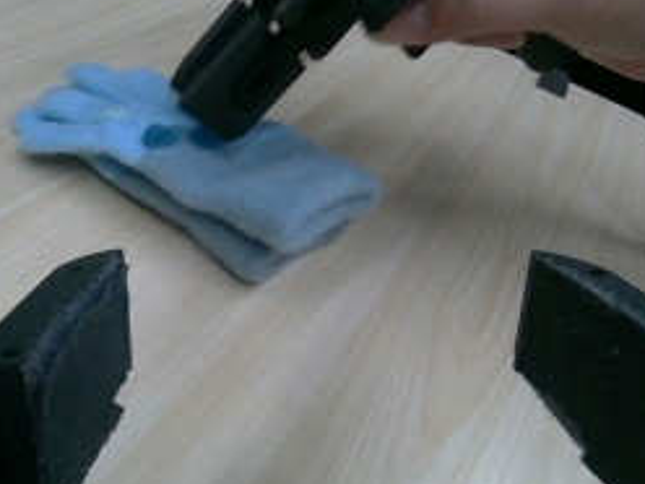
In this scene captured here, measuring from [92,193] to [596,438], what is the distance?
7.09 inches

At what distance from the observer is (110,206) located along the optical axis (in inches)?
7.94

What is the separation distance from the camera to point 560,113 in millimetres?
388

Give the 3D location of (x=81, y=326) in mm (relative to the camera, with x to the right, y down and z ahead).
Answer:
(-33, 12, 75)

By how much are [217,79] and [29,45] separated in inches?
5.55

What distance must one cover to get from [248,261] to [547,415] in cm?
11.2

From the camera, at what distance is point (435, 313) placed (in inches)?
8.42

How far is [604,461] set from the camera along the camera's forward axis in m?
0.080

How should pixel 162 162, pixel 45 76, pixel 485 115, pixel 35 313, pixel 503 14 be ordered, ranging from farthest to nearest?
pixel 485 115 → pixel 45 76 → pixel 162 162 → pixel 503 14 → pixel 35 313

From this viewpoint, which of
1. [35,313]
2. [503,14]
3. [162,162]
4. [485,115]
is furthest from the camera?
[485,115]

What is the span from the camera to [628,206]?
320mm

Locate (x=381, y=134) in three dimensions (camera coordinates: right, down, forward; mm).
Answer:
(30, -56, 298)

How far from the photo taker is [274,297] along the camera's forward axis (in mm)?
195

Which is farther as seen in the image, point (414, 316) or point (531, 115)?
point (531, 115)

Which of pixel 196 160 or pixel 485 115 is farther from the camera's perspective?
pixel 485 115

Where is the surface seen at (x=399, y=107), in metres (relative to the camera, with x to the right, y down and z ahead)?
(0.043, -0.076, 0.326)

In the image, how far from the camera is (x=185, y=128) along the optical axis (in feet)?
0.670

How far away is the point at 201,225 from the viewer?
19.3 cm

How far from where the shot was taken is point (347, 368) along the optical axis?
18.2 centimetres

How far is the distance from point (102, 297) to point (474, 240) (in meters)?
0.198

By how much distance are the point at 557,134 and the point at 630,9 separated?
7.99 inches

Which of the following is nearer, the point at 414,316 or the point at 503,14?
the point at 503,14
